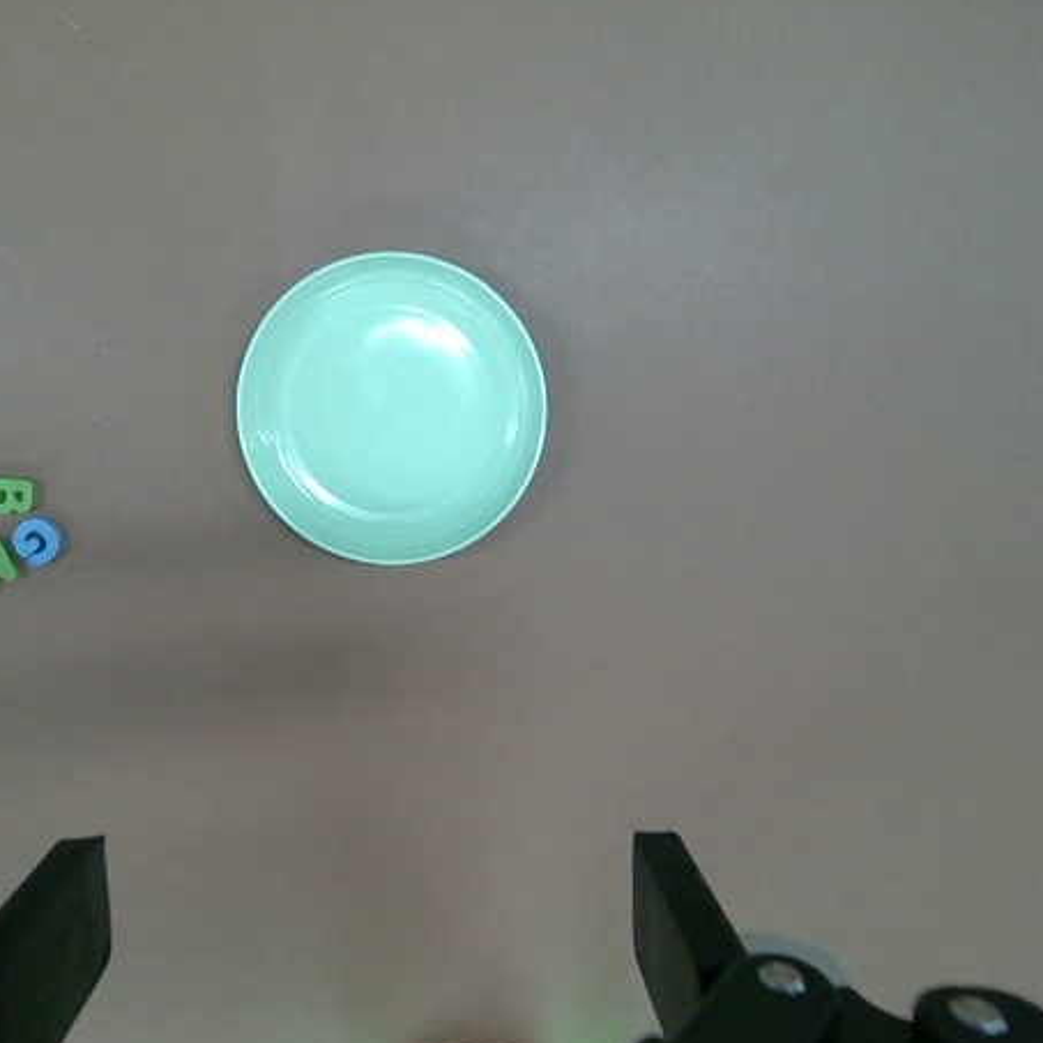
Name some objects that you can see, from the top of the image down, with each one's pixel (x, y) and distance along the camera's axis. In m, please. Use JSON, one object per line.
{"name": "mint green plate", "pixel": [392, 408], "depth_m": 0.590}
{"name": "blue letter", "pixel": [37, 539], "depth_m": 0.607}

